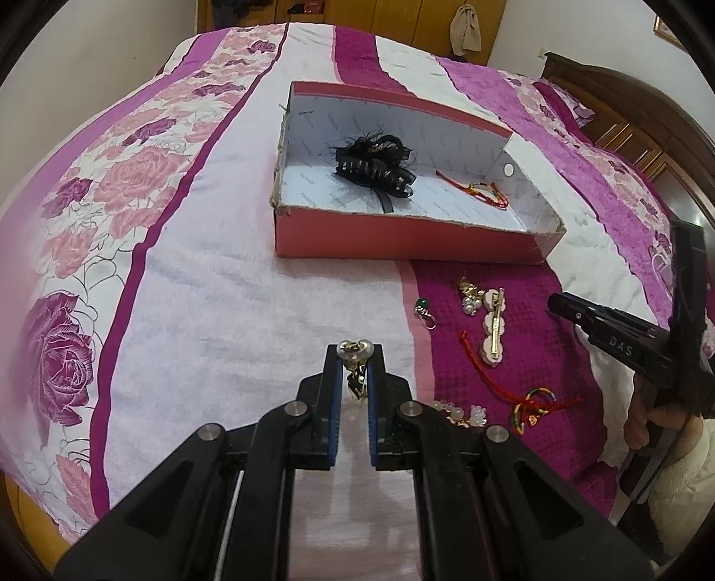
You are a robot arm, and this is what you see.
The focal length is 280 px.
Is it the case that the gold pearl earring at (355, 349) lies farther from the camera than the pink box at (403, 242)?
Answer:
no
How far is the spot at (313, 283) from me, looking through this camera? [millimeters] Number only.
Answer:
185
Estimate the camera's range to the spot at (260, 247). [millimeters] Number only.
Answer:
194
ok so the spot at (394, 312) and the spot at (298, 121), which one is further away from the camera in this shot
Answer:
spot at (298, 121)
